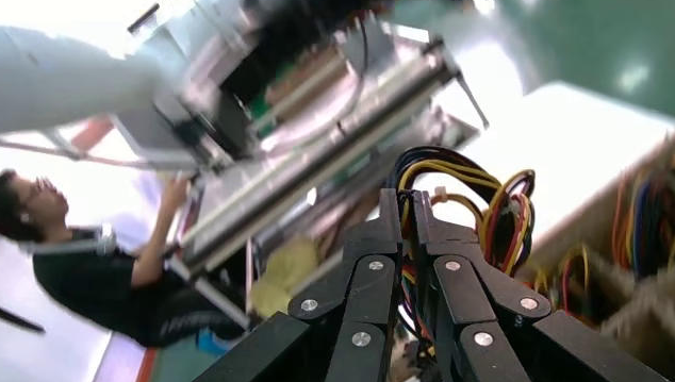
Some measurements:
Estimate the distance from the camera to the surface at (x=183, y=1). Reply in plain English.
I'd estimate 0.5m.
So which is further, the surface at (x=300, y=169) or the surface at (x=622, y=47)? Reply in plain English.
The surface at (x=622, y=47), I'd say.
If I'm looking through this camera, how far away is the surface at (x=202, y=184)? Reply in plain English.
The depth is 2.0m.
What distance is the surface at (x=105, y=344) from the camera at? Reply in plain English.
Depth: 3.1m.
Straight-line distance, the surface at (x=522, y=138) to the surface at (x=202, y=184)? Reply in plain English.
Estimated: 1.4m.
depth of the surface at (x=327, y=148)
Reply in plain English.
The depth is 1.5m.
In this picture, how far from the camera is the surface at (x=522, y=138)? Reply in plain English.
Estimated at 1.1m.
